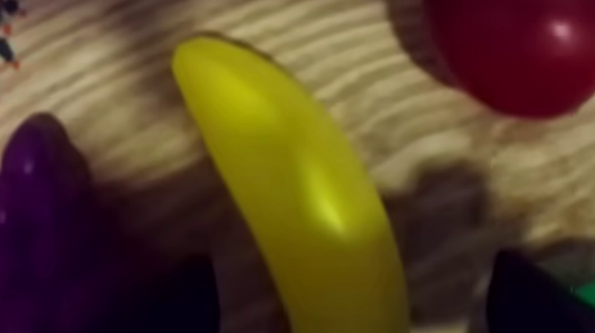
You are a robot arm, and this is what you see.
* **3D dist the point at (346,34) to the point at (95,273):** 3.6 inches
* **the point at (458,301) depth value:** 6.0 inches
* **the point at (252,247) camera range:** 5.7 inches
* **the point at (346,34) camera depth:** 5.2 inches
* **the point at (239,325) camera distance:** 6.0 inches
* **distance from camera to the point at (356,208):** 4.2 inches
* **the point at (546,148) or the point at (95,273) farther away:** The point at (546,148)
